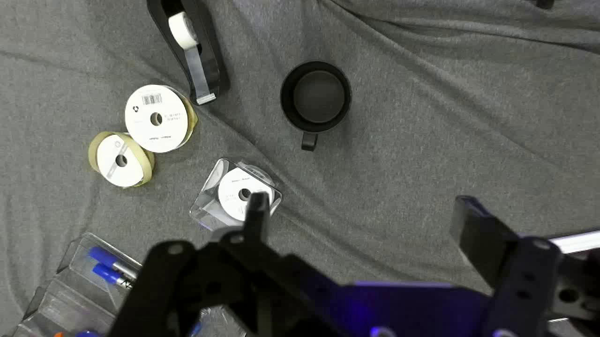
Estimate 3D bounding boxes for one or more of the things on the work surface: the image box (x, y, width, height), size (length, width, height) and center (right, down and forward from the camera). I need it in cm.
black mug: [280, 61, 72, 90]; [9.5, 9.3, 4.6]; [1.9, -9.4, 46.2] cm

